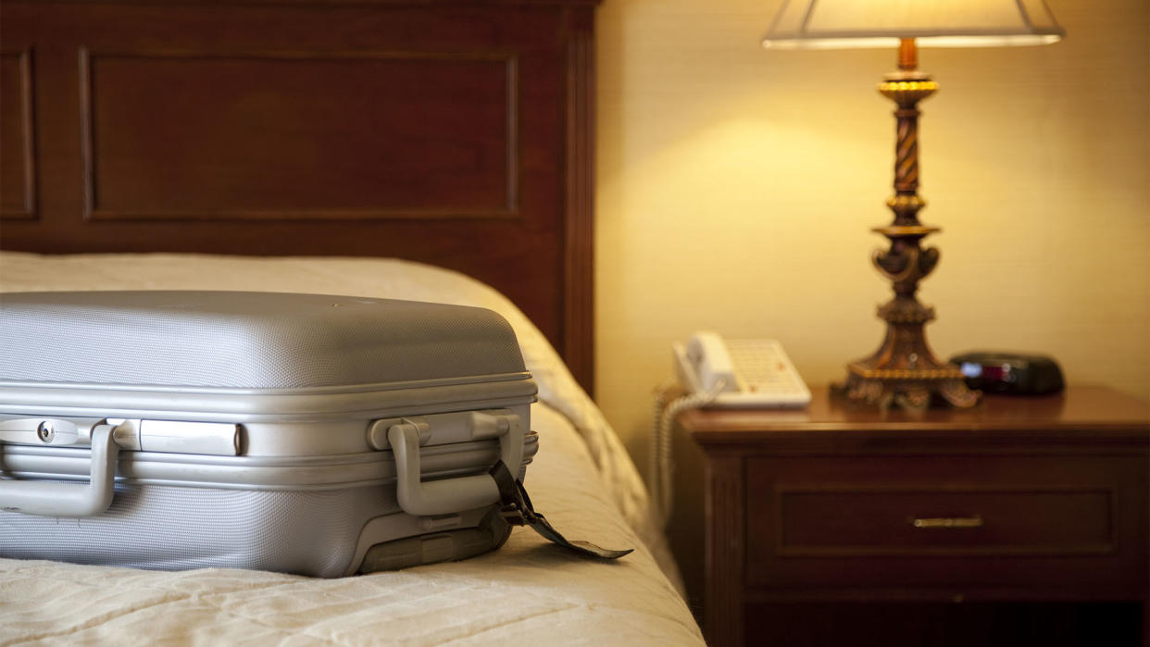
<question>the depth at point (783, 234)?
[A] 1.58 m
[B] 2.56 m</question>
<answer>B</answer>
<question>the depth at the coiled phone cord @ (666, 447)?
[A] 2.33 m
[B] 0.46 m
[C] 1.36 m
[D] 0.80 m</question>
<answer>A</answer>
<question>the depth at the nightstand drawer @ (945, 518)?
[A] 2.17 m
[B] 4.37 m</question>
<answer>A</answer>
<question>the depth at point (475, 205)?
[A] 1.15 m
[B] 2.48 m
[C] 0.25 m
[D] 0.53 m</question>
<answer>B</answer>
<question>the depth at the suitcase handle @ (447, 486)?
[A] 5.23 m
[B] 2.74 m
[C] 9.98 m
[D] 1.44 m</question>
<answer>D</answer>
